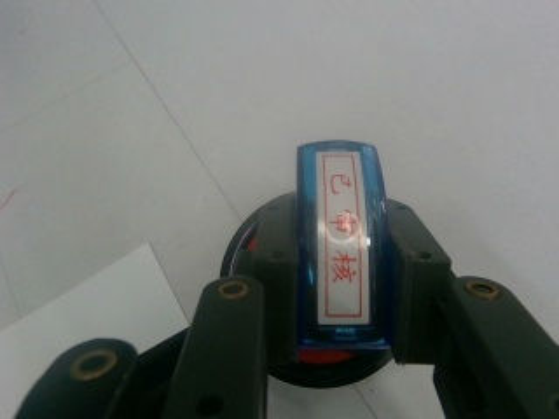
I'm checking: pixel (82, 330) further than 0.1 metres from the camera?
Yes
I'm checking: pixel (301, 119) further than 0.08 metres from the camera?
Yes
I'm checking: the blue stamp at pixel (341, 254) further than 0.06 metres from the camera?
Yes
I'm checking: pixel (360, 116) further than 0.2 metres from the camera?
No
I'm checking: pixel (280, 233) further than 0.05 metres from the camera?
Yes
